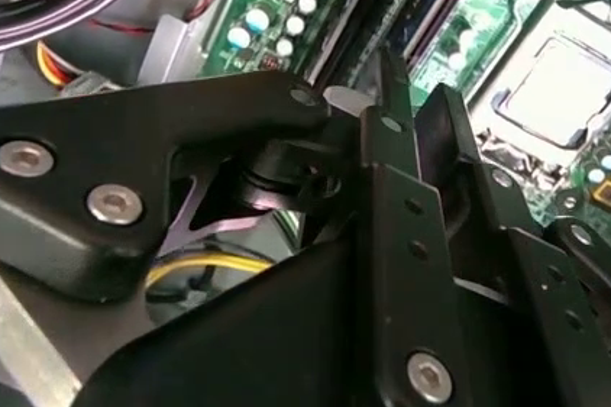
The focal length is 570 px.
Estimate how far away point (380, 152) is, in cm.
10.7
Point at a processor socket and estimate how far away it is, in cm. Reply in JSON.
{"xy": [569, 71], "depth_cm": 20.4}
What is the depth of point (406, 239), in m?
0.083
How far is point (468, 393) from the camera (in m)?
0.063
